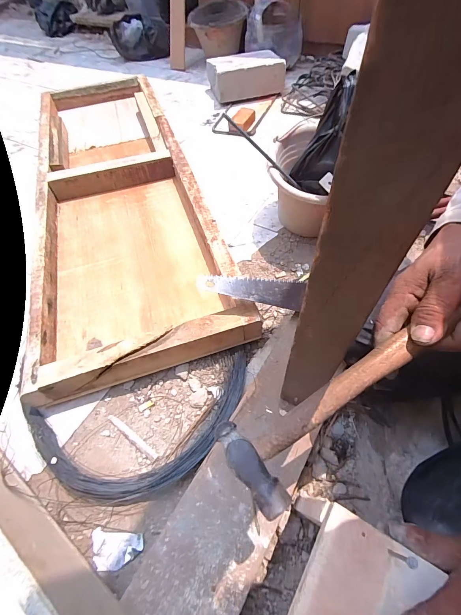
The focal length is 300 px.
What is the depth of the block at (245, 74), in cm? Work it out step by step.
Edge pixels: (207, 80), (286, 68)
True size ≈ 31.0 cm
Size in the image = sqrt((286 - 207)^2 + (80 - 68)^2) = 80 px
Distance from the camera = focal length * true size / size in the image = 300 * 31.0 / 80 = 116.2 cm
